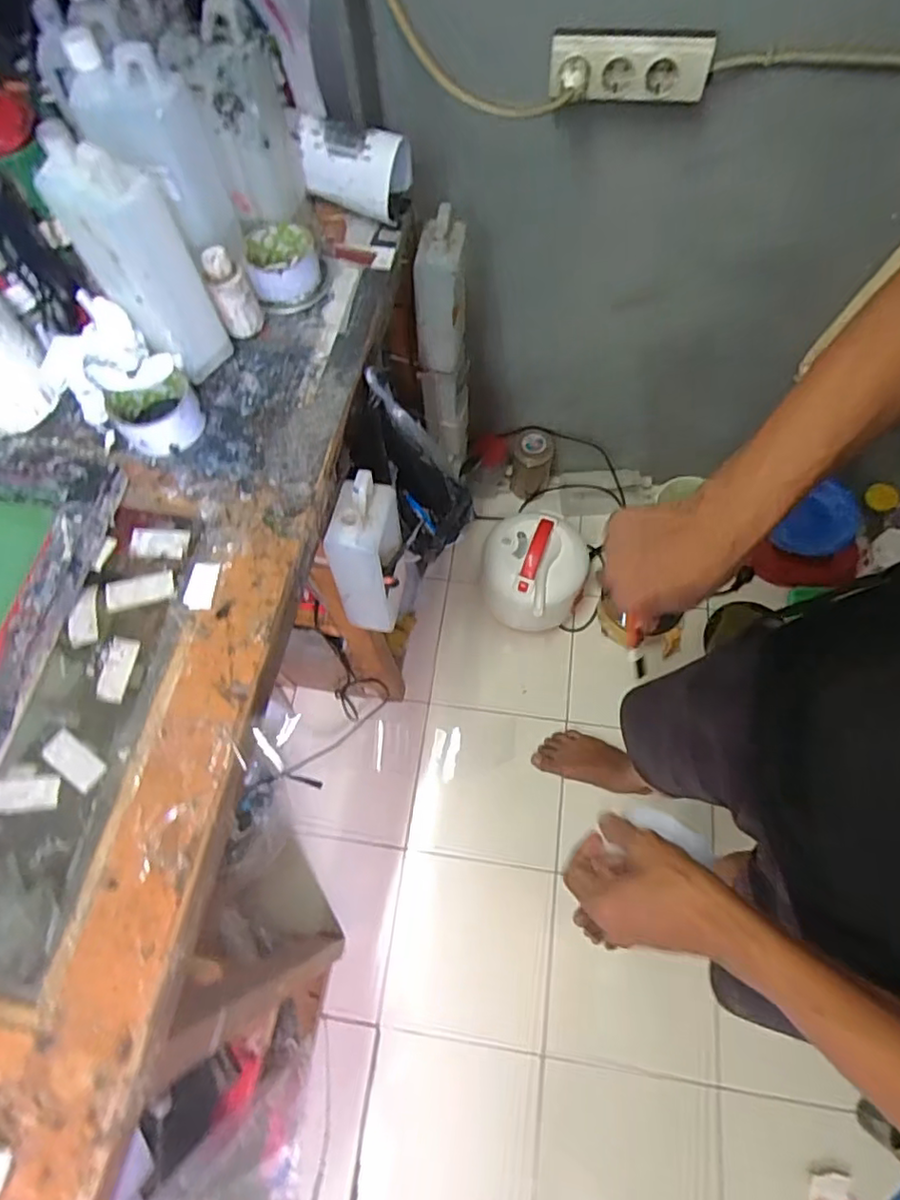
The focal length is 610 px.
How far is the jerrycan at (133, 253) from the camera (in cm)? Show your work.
Opposite edges: (52, 121), (215, 372)
Real span ≈ 28.3 cm
Span in the image = √((215 − 52)² + (372 − 121)²) = 299 px
Distance = focal length × real span ÷ span in the image = 610 × 28.3 ÷ 299 = 57.7 cm
